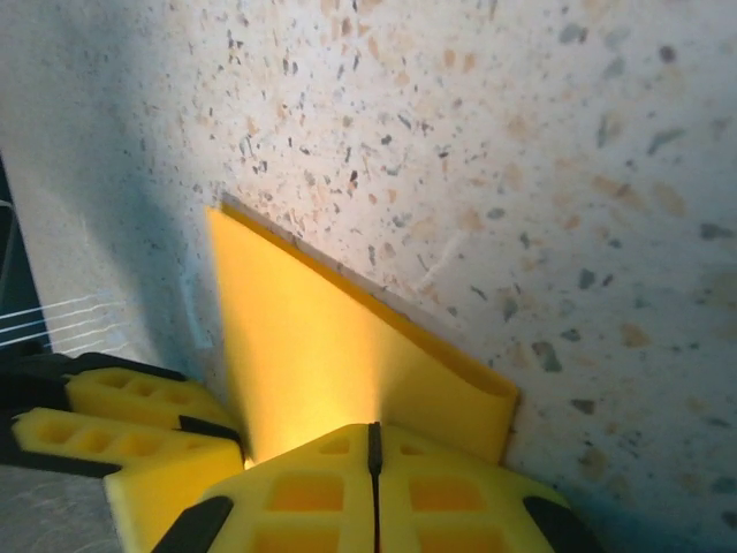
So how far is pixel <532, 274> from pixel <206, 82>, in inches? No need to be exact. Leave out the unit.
4
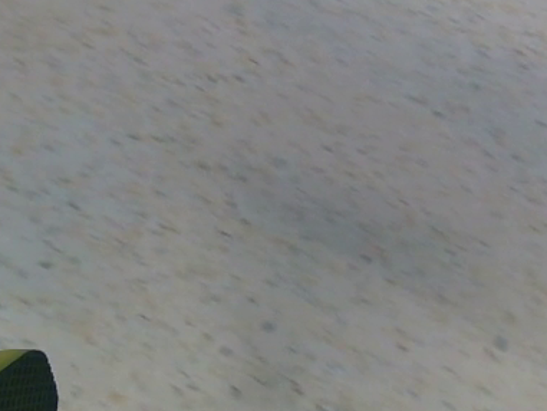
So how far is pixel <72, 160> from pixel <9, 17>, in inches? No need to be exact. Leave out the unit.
3
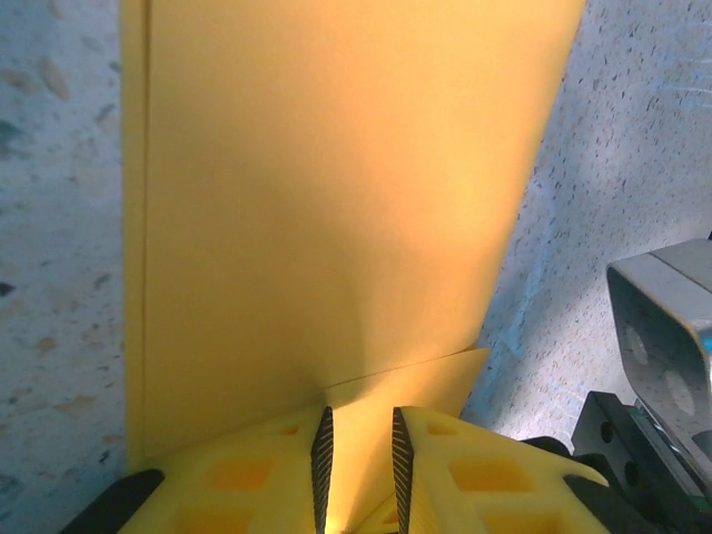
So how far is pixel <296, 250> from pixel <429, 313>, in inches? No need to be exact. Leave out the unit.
2
